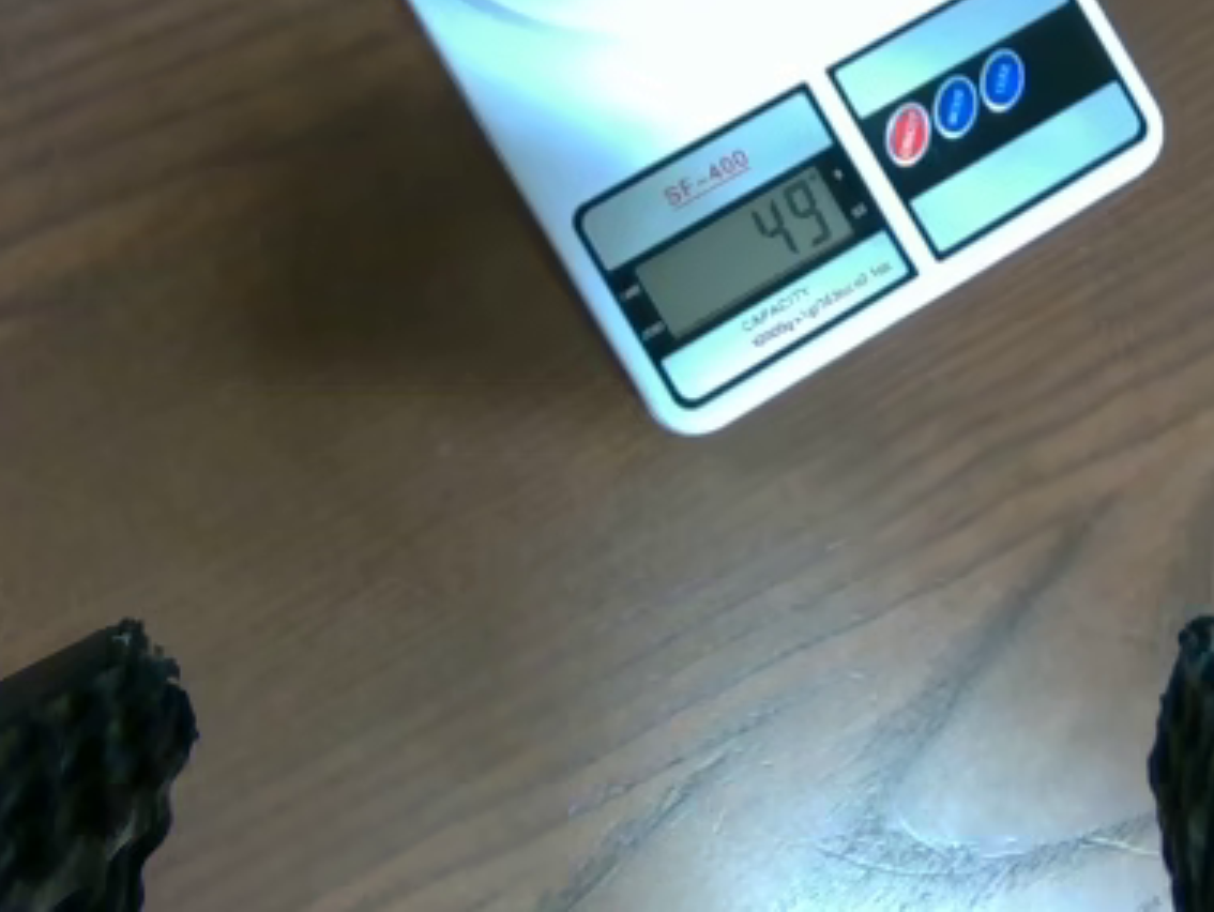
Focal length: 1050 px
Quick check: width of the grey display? Around 2.0 centimeters
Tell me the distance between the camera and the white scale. Around 25.6 centimeters
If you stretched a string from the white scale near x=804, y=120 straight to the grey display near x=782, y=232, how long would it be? Around 2.9 centimeters
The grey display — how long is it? Around 5.0 centimeters
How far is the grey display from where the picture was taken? Around 25.4 centimeters
